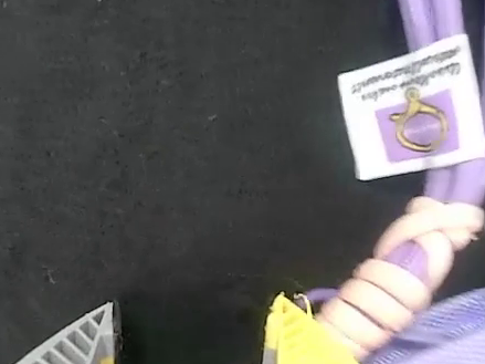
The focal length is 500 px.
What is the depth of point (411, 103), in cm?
16.6
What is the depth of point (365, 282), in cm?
15.0
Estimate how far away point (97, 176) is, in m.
0.173
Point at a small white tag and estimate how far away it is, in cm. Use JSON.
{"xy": [412, 115], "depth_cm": 16.7}
